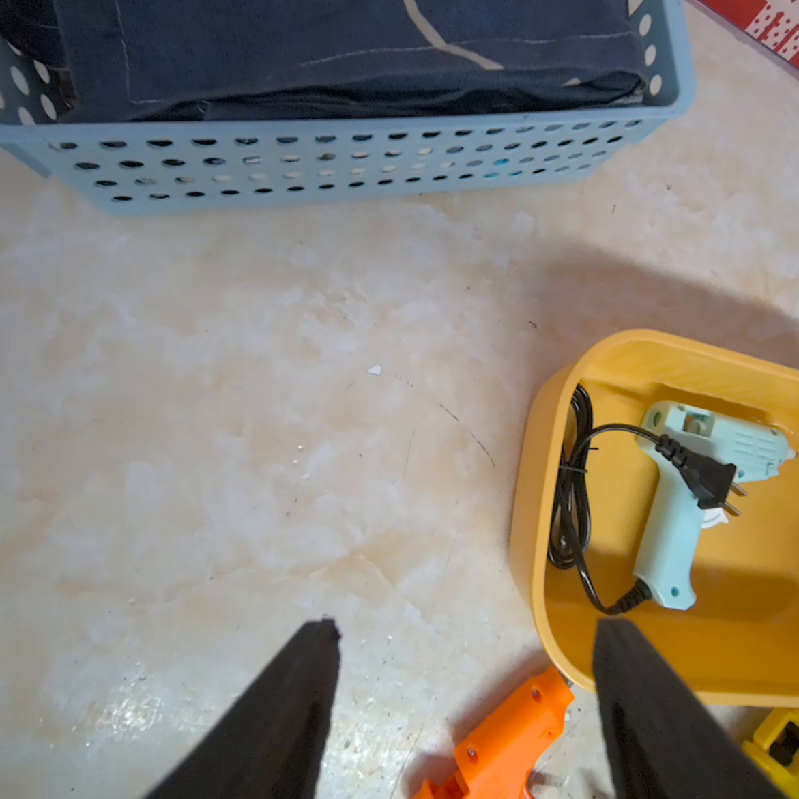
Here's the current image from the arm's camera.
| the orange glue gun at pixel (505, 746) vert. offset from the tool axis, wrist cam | Down 17.8 cm |
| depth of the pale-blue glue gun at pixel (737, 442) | 28.2 cm |
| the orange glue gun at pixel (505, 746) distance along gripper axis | 7.2 cm |
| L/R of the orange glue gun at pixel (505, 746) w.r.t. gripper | Right |
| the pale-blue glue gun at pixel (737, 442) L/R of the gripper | Right |
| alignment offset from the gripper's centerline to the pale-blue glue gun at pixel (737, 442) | Right 16.8 cm / down 6.9 cm |
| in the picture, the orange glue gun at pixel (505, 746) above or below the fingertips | Below |
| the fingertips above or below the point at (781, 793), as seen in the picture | Above |
